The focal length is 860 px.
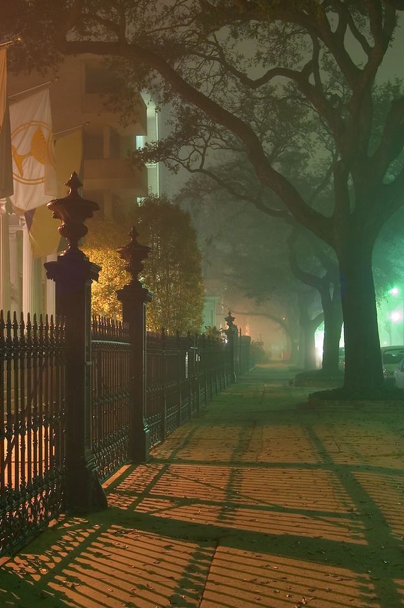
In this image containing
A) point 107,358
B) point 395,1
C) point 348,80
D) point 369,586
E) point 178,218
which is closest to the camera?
point 369,586

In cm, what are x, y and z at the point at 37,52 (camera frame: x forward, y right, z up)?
(2037, -393, 601)

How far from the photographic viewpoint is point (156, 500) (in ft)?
29.7

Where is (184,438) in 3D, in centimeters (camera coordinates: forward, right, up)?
(1551, -31, -242)

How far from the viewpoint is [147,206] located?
38.4 metres

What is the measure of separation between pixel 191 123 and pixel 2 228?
12.4 meters

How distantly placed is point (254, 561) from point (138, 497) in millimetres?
3090

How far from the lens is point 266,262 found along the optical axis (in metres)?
54.1

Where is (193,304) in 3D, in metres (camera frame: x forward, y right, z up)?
(38.97, -0.37, -0.01)

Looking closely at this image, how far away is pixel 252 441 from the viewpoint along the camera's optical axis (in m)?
14.8

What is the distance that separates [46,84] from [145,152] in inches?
227

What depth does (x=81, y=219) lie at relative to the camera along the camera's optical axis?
8.87m

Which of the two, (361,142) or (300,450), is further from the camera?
(361,142)

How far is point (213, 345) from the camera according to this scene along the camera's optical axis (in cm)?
2799

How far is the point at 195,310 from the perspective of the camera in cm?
3925

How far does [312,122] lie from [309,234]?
677 centimetres

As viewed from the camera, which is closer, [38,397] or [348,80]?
[38,397]

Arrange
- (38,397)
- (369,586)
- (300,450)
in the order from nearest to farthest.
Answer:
1. (369,586)
2. (38,397)
3. (300,450)

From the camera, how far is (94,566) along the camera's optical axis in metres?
6.23

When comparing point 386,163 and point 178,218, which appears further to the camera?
point 178,218

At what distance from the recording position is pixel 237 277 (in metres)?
56.9

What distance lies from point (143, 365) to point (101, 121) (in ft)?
109

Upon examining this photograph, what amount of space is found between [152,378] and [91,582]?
7.91 metres
